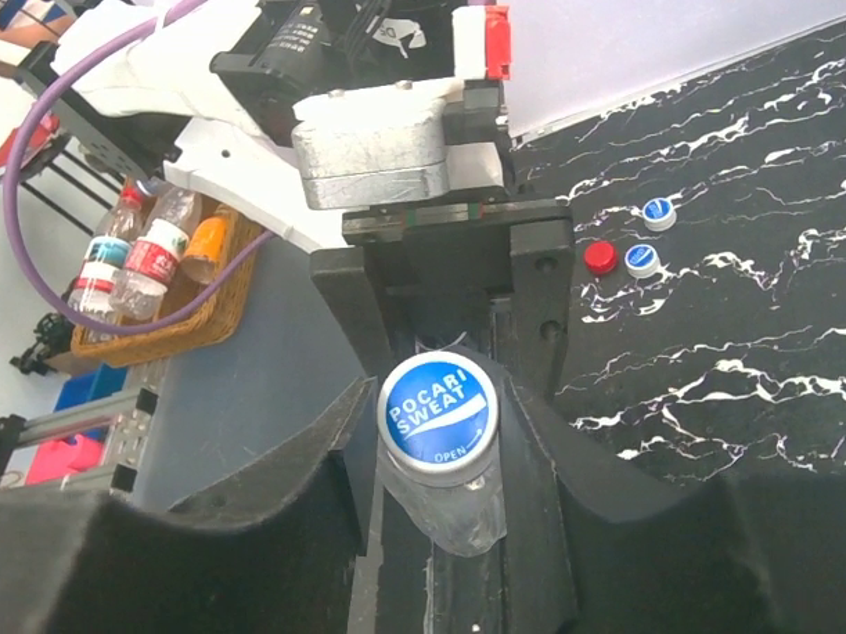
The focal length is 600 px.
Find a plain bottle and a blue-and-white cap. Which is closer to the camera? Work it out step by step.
Plain bottle: pixel (118, 229), depth ≈ 91.0 cm
Blue-and-white cap: pixel (436, 397), depth ≈ 14.2 cm
Comparison: 14.2 < 91.0
Closer: blue-and-white cap
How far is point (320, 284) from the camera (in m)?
0.22
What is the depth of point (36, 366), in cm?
220.7
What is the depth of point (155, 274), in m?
0.80
